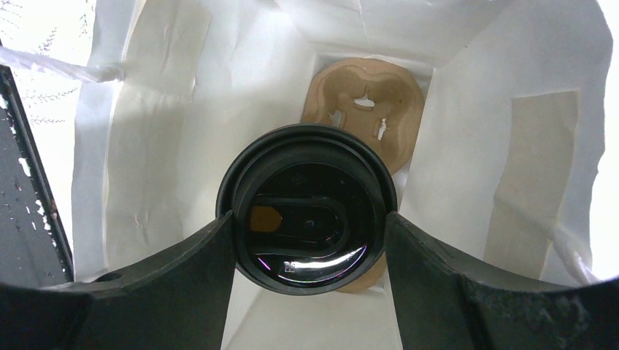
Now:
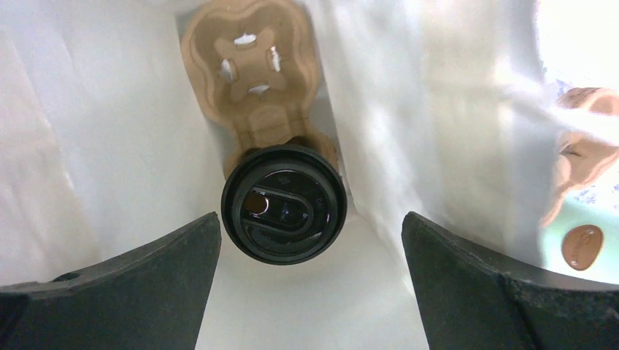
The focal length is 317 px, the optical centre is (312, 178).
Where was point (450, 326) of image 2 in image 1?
on the gripper
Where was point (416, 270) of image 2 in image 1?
on the gripper
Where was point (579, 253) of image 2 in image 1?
hidden
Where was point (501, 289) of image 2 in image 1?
on the gripper
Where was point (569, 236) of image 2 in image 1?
hidden
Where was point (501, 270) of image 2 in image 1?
on the gripper
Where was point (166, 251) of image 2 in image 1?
on the gripper
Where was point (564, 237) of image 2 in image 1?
hidden
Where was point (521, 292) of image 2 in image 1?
on the gripper
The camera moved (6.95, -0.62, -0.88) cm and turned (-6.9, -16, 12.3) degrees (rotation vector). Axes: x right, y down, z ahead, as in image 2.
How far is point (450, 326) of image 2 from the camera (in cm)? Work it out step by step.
Same point in image 1: it moves with the camera, so can't triangulate
Depth ≈ 9.7 cm
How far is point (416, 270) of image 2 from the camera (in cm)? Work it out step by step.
Same point in image 1: it moves with the camera, so can't triangulate
Depth ≈ 12.8 cm
